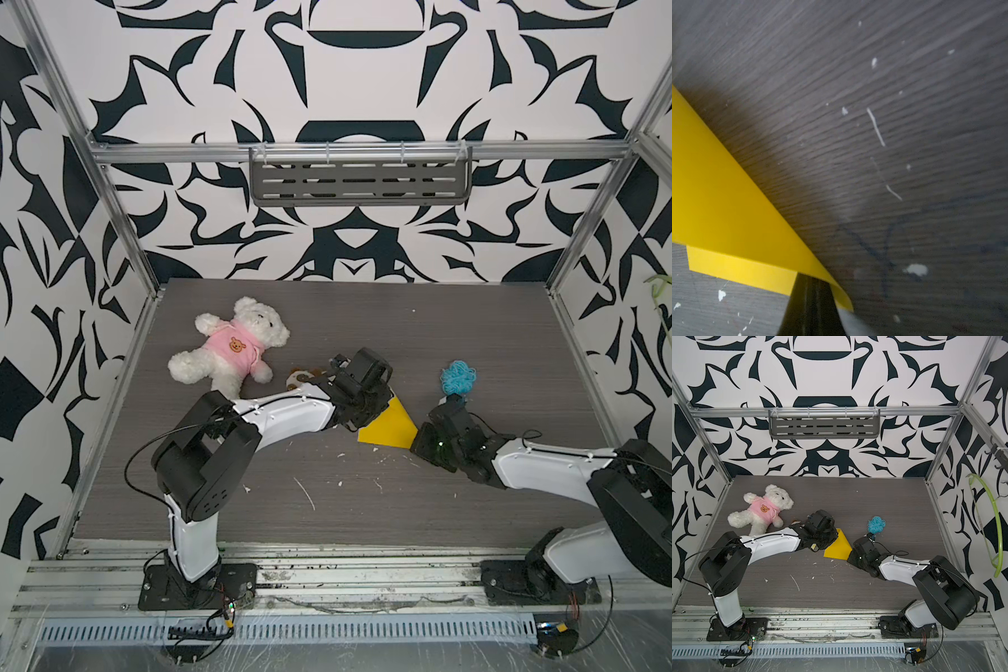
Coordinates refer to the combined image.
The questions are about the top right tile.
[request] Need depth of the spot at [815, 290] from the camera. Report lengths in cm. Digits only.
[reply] 7.7
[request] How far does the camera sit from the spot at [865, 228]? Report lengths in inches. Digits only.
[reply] 3.4
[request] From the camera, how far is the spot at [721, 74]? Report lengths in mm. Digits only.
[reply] 114
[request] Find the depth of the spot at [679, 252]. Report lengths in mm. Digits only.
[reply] 150
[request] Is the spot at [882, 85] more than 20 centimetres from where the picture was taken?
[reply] Nope
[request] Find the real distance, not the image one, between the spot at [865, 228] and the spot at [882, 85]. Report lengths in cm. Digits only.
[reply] 5.8
